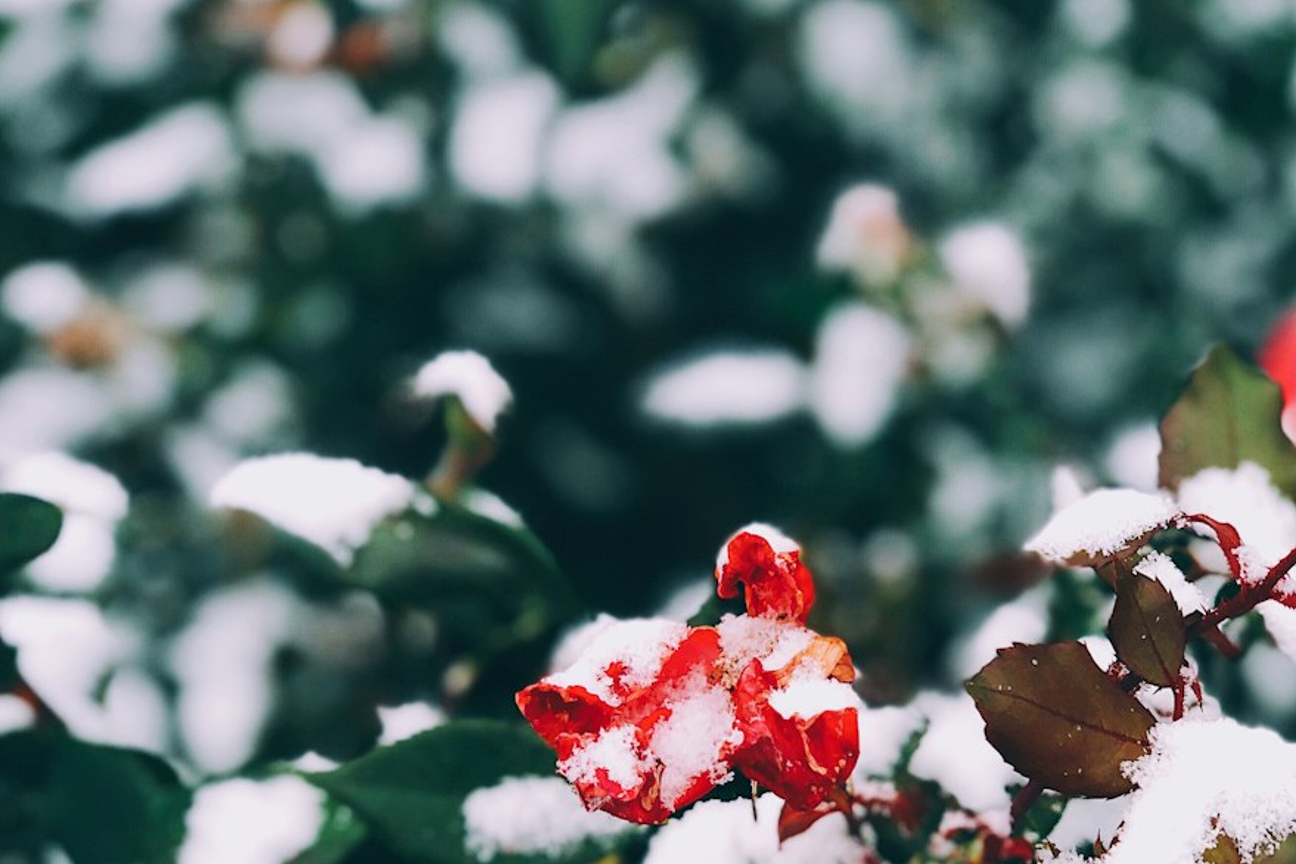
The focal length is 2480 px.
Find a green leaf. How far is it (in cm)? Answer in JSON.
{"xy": [441, 793], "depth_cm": 34.6}
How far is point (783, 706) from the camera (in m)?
0.294
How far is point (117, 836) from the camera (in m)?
0.400
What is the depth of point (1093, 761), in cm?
30.1
